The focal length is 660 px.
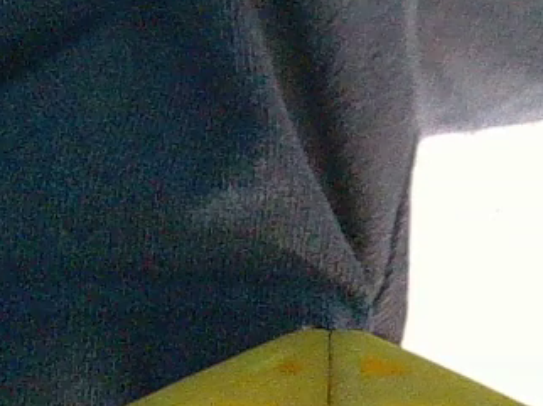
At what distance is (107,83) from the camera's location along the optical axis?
0.401ft

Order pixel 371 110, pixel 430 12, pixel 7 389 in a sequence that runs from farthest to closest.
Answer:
pixel 430 12
pixel 371 110
pixel 7 389

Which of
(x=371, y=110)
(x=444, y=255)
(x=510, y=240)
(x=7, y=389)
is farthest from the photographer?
(x=510, y=240)

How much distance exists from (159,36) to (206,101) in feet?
0.051

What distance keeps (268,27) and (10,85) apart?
49mm

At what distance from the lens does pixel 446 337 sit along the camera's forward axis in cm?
25.6

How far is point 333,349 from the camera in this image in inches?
3.33

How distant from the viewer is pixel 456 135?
20.7 cm

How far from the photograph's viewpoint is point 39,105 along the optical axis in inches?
4.66

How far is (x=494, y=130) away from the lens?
217 millimetres

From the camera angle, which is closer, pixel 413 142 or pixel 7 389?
pixel 7 389

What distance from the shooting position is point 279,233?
0.441 ft

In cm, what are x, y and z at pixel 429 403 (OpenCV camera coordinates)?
(1.7, 2.1, 7.2)

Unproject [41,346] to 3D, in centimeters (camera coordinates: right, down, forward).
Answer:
(-4.0, 2.4, 12.0)

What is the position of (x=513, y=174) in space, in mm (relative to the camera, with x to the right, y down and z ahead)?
(90, -11, 237)

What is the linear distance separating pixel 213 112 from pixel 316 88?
2.4cm

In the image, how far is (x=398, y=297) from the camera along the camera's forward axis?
6.45 inches

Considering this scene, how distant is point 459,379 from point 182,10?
84 mm

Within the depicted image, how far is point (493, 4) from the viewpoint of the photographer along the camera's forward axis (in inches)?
7.17

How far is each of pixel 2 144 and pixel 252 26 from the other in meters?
0.050

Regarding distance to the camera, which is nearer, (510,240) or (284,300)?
(284,300)

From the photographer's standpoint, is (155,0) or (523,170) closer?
(155,0)

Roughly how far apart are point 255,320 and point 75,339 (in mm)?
34
